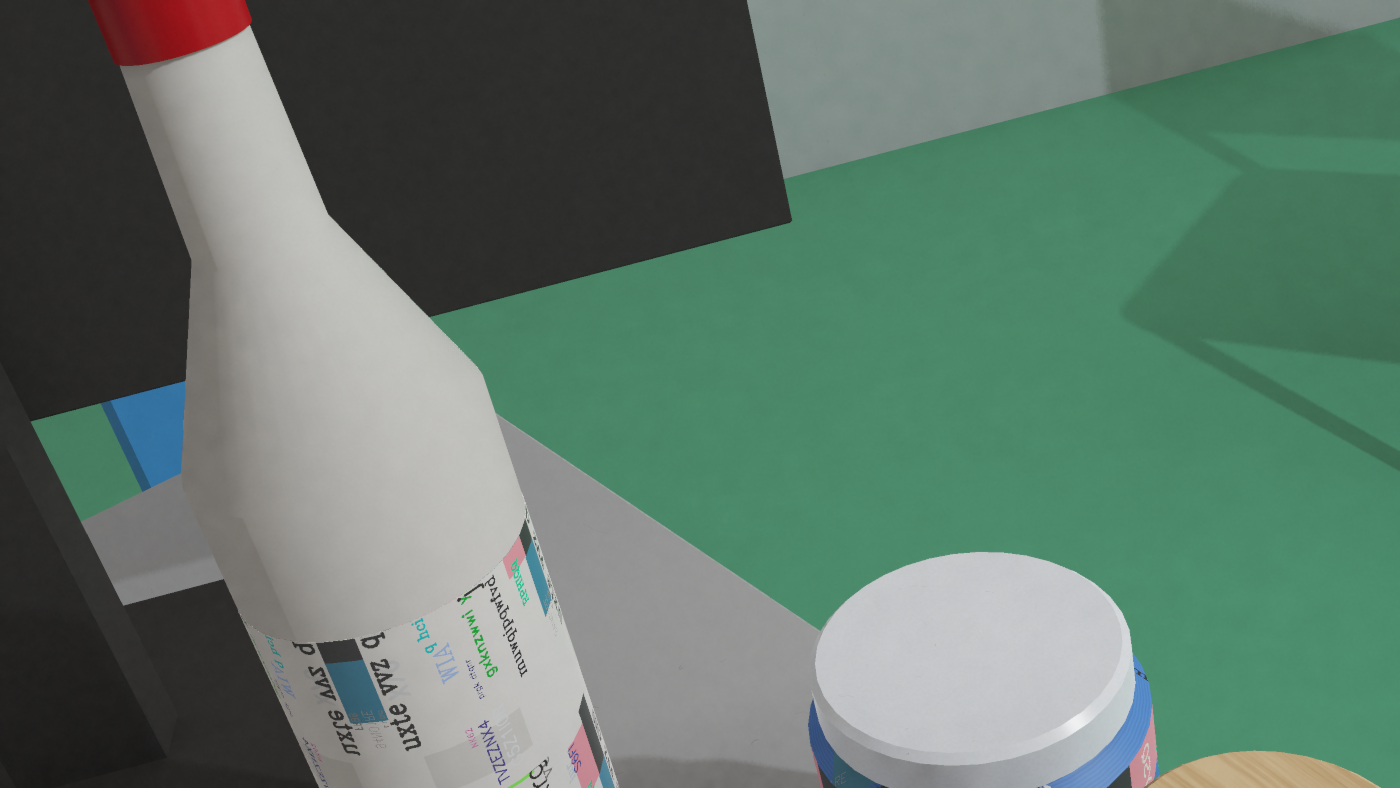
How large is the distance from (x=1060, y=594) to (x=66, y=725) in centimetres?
36.5

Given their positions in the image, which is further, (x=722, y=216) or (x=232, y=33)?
(x=722, y=216)

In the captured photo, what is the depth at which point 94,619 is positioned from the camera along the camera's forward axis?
0.535 metres

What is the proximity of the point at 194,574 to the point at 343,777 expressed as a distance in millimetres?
337

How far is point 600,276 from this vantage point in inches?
109.02

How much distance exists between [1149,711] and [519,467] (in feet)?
1.280

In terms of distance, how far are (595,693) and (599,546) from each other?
0.094 metres

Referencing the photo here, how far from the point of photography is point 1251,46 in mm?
2988

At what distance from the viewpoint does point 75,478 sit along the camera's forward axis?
8.297 ft

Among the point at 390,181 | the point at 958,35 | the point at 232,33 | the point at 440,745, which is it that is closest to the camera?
the point at 232,33

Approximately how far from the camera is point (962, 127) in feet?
9.781

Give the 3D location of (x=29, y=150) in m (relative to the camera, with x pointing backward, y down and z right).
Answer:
(-0.484, -0.077, -0.211)

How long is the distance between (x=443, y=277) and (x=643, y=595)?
0.159 metres

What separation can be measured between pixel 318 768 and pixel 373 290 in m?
0.129

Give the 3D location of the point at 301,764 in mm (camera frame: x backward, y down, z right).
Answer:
(-547, 131, -141)

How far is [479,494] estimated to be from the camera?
1.199ft

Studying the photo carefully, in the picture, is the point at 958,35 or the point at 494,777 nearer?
the point at 494,777

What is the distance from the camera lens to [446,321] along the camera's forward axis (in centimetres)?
274.6

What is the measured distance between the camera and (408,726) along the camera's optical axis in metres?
0.373

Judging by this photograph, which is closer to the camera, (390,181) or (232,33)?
(232,33)

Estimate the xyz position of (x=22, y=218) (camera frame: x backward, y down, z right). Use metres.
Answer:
(-0.494, -0.056, -0.217)

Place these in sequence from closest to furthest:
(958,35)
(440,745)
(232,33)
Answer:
(232,33) < (440,745) < (958,35)

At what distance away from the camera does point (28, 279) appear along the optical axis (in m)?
0.503
